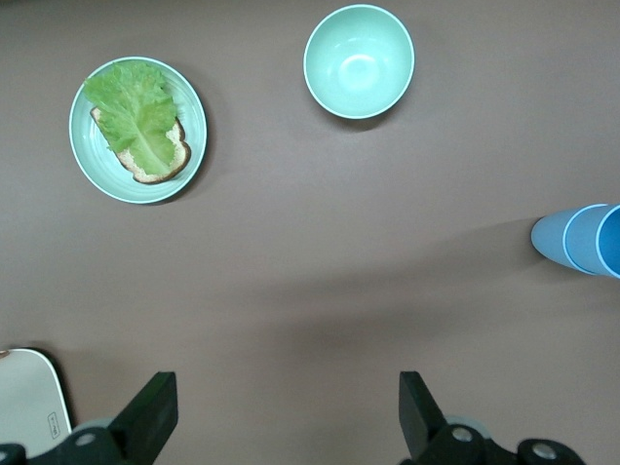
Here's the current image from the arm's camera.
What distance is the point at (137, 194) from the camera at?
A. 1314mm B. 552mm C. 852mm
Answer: B
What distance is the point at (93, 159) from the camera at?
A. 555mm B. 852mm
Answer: A
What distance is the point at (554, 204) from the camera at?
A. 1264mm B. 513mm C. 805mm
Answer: B
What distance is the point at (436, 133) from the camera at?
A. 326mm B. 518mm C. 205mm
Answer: B
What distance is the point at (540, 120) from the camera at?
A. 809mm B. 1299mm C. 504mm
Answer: C
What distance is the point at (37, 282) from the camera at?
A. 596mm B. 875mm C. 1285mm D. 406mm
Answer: A
